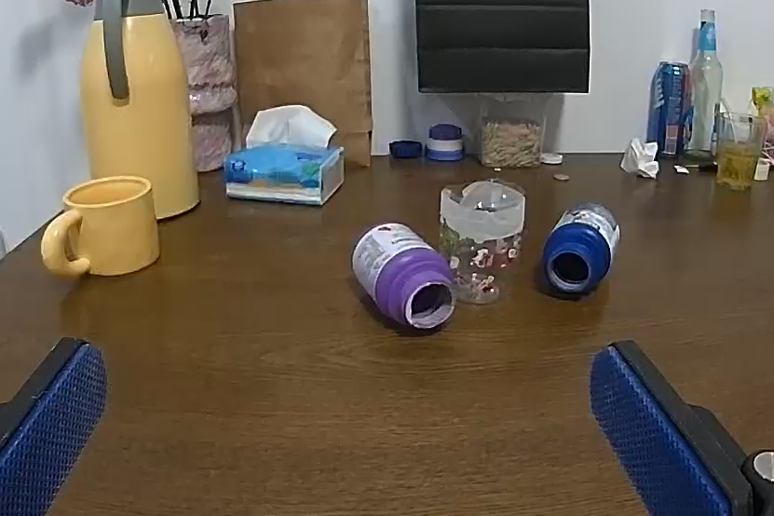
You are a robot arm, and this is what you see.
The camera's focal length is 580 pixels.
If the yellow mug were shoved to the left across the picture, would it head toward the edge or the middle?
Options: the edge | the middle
the edge

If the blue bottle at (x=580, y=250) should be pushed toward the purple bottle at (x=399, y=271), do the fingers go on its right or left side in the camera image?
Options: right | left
right

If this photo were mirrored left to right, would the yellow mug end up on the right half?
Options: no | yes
yes

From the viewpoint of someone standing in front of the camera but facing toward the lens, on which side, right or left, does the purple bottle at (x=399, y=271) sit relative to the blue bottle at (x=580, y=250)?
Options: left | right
right

